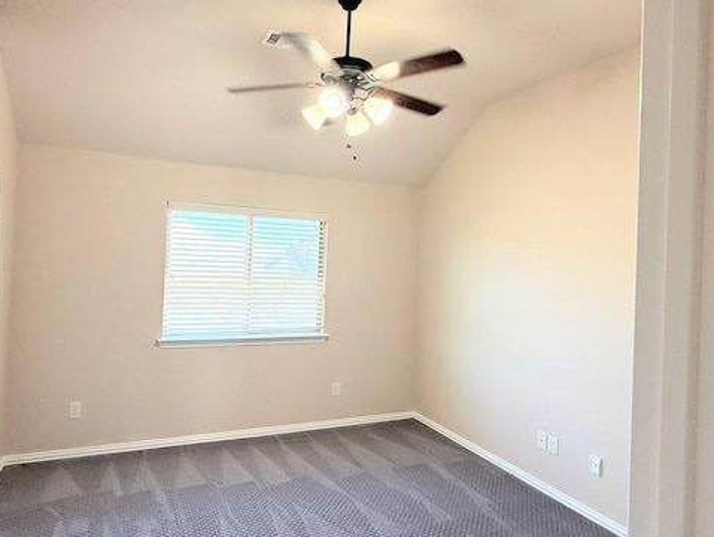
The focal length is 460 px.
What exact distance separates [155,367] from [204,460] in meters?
0.86

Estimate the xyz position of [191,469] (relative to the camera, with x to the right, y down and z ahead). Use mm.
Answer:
(-1283, 1542, 3507)

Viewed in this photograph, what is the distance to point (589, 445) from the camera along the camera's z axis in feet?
10.7

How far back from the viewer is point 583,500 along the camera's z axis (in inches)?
130

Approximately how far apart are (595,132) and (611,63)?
428 millimetres

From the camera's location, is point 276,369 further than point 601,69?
Yes

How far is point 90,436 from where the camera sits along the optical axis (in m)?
3.59

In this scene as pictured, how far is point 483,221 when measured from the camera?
4162 millimetres

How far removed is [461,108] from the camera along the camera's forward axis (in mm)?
3964

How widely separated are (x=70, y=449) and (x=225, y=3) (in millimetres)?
3455

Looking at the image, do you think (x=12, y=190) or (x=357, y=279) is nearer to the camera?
(x=12, y=190)

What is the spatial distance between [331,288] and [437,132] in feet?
5.82

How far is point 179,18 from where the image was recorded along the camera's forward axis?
248 cm

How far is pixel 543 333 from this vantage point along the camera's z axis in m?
3.59

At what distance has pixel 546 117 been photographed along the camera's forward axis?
354 cm

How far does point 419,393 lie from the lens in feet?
16.2

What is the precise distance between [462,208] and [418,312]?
1.25 metres

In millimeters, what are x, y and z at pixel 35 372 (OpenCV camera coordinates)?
(-2498, 803, 3391)

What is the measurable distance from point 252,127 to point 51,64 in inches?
56.7

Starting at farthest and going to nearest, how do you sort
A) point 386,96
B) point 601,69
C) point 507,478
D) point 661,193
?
point 507,478
point 601,69
point 386,96
point 661,193

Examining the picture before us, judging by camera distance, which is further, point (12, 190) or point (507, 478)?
point (507, 478)

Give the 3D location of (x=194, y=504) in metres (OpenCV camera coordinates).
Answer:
(-1.08, 1.56, 3.02)

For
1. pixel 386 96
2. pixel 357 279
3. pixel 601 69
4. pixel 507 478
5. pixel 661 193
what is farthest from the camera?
pixel 357 279
